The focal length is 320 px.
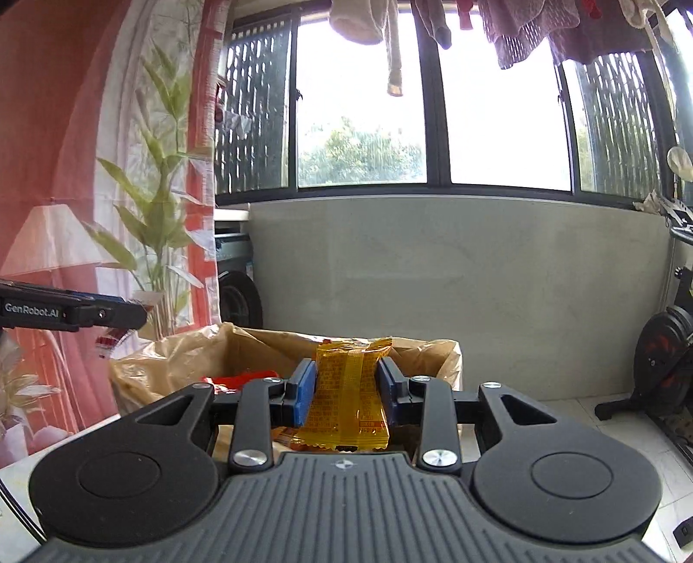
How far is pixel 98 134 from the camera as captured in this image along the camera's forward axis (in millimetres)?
464

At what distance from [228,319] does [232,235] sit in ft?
1.229

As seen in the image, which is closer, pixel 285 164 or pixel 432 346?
pixel 432 346

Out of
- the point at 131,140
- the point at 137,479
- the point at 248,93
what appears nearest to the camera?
the point at 137,479

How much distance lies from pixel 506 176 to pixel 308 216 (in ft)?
3.255

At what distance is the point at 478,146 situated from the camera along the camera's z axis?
138.3cm

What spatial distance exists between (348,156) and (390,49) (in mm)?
626

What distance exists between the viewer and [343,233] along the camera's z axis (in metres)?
1.450

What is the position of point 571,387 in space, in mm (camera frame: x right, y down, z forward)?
(1174, 521, 1304)

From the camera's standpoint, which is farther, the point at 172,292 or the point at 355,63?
the point at 355,63

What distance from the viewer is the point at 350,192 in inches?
59.68

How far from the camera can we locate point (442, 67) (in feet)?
4.377

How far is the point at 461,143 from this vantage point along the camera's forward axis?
140.0 cm

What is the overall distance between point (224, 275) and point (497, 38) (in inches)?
58.91

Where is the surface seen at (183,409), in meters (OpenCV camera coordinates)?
(-0.046, 0.036, 0.080)

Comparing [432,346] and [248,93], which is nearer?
[432,346]

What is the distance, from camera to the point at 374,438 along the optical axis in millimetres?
119

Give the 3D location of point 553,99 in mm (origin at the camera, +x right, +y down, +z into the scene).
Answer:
(1097, -981, 1218)

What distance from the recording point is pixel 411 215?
1.369 m

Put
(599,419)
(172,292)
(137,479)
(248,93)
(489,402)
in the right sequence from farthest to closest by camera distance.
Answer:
(248,93) > (599,419) > (172,292) > (489,402) > (137,479)

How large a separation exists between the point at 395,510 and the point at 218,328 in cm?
39.2

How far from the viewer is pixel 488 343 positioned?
138.3 centimetres

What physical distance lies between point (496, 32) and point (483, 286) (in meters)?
1.122
